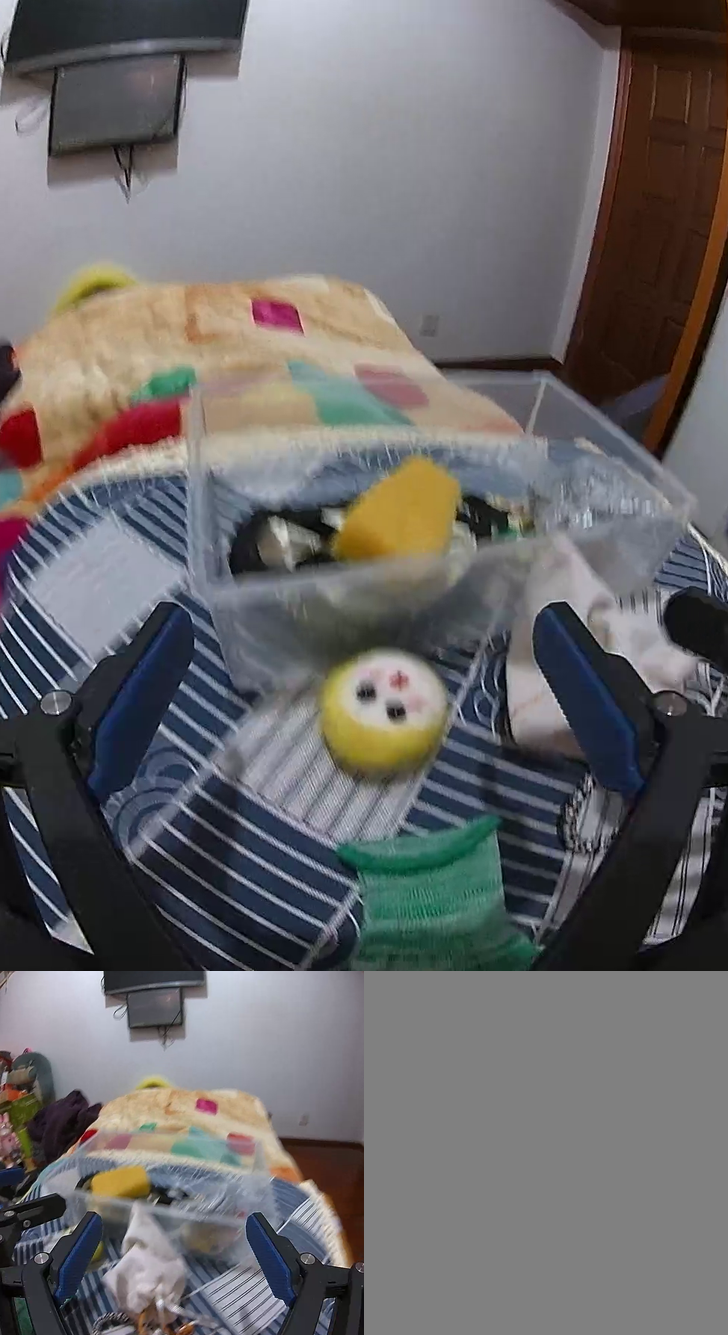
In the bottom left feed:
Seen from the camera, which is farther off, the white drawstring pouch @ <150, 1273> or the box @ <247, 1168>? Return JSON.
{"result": "box"}

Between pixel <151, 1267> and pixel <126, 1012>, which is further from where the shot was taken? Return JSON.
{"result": "pixel <126, 1012>"}

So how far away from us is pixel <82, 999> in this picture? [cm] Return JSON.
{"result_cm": 119.2}

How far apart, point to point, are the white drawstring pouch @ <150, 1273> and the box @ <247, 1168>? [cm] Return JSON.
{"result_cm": 23.8}

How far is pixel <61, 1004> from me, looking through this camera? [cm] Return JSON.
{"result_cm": 119.4}

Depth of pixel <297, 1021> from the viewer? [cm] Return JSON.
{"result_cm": 119.5}

